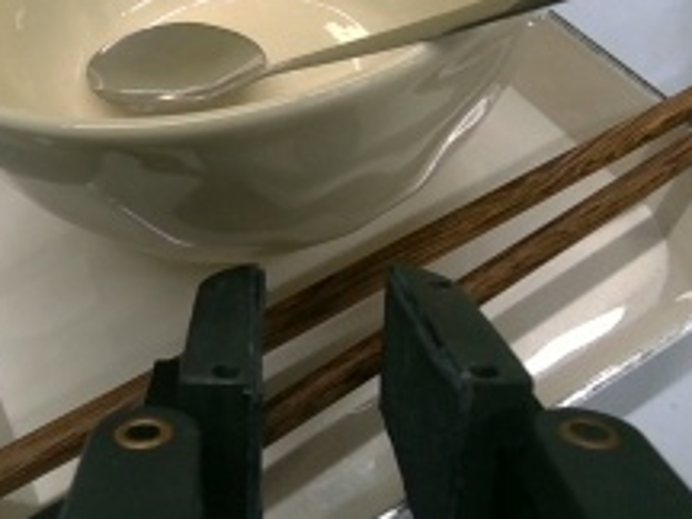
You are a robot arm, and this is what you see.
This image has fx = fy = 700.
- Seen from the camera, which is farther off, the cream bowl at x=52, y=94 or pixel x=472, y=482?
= cream bowl at x=52, y=94
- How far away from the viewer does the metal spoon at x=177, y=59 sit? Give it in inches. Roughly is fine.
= 6
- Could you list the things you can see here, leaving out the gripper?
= Bowl, spoon, two chopsticks, tray
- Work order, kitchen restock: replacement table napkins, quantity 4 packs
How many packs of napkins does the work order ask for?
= 4 packs
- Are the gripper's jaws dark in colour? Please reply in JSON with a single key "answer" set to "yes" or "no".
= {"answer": "yes"}
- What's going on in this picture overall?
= A glossy cream bowl with a metal spoon in it sits on a pale, shiny tray. Two brown wooden sticks that look like chopsticks lie diagonally across the tray beside the bowl. The dark jaws of a gripper reach in from the bottom, open over the sticks.
